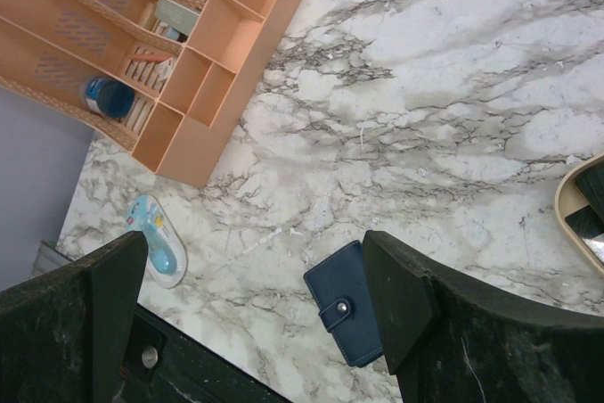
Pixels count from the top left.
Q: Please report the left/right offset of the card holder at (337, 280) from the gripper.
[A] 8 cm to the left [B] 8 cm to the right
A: B
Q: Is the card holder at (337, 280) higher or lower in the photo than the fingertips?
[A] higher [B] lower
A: B
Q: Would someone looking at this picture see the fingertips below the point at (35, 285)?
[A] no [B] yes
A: A
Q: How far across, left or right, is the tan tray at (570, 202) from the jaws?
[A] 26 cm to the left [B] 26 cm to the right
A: B
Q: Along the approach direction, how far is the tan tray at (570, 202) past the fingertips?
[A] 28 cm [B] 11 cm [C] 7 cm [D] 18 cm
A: B
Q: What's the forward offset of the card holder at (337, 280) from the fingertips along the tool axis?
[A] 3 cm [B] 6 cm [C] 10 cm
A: C
